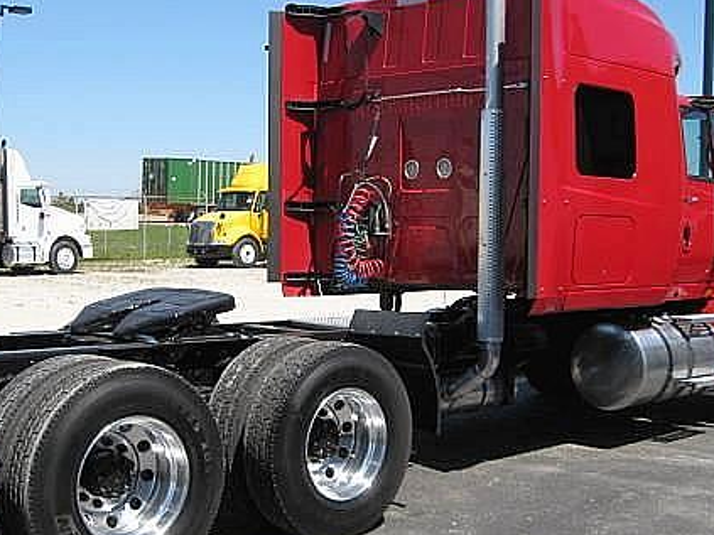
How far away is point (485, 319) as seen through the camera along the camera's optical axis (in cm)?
689

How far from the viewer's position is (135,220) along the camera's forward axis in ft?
171

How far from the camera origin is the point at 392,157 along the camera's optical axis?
7733 mm

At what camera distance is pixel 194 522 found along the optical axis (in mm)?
5134

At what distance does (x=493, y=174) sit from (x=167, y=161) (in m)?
60.1

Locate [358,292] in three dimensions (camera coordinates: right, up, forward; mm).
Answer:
(12, -182, 7959)

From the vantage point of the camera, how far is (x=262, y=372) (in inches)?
226

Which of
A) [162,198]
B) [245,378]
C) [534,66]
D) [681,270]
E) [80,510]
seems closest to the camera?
[80,510]

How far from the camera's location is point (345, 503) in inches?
230

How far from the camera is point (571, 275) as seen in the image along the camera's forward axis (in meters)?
7.23

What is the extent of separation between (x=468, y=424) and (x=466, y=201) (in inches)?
103

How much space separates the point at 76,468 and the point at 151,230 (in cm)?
5427

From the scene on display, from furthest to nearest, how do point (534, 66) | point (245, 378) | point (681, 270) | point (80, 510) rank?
point (681, 270) → point (534, 66) → point (245, 378) → point (80, 510)

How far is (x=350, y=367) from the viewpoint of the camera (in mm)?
5839

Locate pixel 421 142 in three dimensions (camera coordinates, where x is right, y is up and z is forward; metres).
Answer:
(0.44, 0.86, 7.62)

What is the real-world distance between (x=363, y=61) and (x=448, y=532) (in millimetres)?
3464

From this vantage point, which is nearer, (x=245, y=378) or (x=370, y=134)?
(x=245, y=378)

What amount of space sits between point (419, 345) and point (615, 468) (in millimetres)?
2014

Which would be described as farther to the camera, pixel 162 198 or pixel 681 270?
pixel 162 198

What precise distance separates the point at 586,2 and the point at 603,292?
76.6 inches

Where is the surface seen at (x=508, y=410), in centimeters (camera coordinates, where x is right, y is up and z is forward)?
(137, -129, 1002)

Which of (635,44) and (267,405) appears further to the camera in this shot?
(635,44)

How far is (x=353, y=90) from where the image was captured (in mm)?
7849
